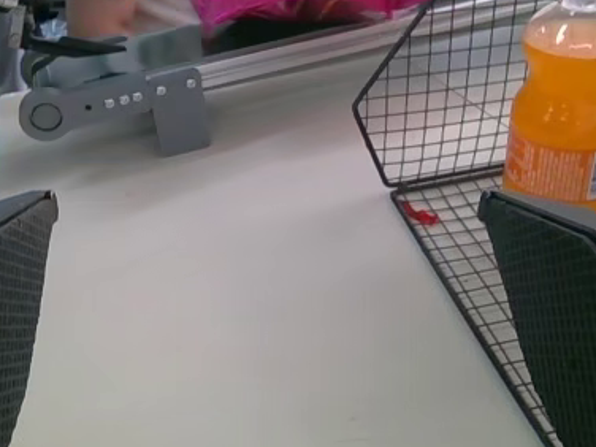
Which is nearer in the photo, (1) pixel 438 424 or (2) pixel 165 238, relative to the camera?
(1) pixel 438 424

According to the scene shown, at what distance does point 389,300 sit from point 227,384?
101mm

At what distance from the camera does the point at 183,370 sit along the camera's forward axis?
32.9cm

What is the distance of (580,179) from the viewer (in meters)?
0.352

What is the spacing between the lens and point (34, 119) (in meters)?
0.454

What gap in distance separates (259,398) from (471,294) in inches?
5.13

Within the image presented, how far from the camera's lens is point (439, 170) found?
0.452 meters

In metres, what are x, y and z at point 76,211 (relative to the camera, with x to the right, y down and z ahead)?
(-0.166, -0.009, 0.456)

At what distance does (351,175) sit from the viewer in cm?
46.0

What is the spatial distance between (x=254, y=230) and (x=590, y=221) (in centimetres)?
34.3

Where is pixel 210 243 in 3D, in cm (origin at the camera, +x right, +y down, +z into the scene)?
(-5.8, 1.3, 41.1)

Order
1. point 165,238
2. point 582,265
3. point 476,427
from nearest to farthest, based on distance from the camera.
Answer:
1. point 582,265
2. point 476,427
3. point 165,238

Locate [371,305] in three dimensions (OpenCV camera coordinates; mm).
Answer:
(39, 44, 358)

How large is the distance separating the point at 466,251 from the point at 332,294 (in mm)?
86

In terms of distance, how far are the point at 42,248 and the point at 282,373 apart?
24.7 cm

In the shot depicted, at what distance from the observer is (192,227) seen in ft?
1.398

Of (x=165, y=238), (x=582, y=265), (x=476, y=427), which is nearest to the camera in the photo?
(x=582, y=265)

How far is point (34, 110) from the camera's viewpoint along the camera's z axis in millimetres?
450

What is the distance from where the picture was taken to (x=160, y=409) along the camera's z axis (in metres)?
0.311

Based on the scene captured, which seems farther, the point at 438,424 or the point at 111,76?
the point at 111,76

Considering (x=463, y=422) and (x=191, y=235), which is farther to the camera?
(x=191, y=235)

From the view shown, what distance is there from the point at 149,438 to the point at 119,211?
198mm

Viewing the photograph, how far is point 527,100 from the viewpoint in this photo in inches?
13.77
